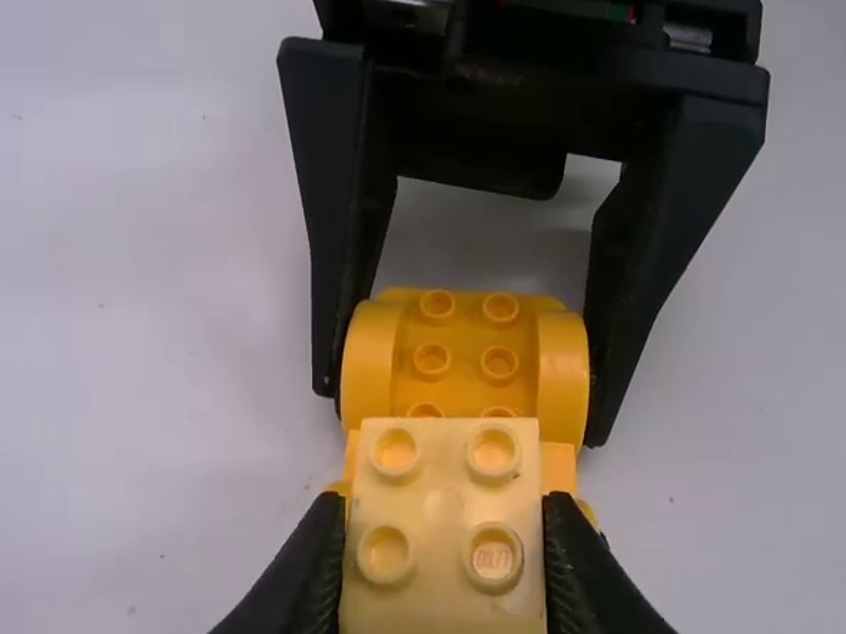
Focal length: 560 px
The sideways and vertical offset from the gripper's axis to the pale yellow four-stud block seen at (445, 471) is 0 cm left and 1 cm up.
